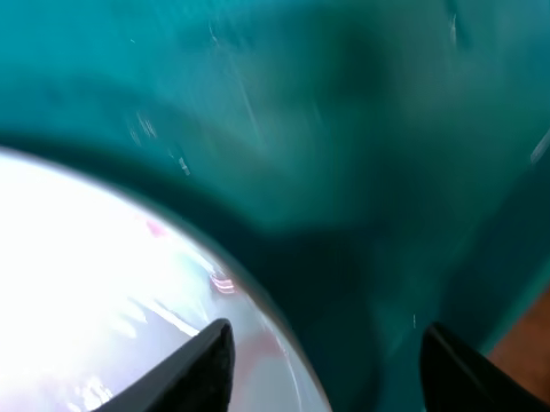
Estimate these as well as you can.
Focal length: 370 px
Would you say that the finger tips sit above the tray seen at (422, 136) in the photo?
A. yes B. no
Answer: B. no
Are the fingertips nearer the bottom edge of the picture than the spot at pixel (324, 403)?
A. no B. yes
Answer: A. no
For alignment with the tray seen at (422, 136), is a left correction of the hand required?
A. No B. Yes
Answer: A. No
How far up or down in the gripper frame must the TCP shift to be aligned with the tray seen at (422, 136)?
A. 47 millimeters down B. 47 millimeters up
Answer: B. 47 millimeters up
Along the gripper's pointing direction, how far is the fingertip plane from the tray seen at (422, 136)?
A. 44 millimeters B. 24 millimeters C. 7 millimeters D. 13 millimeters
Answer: B. 24 millimeters
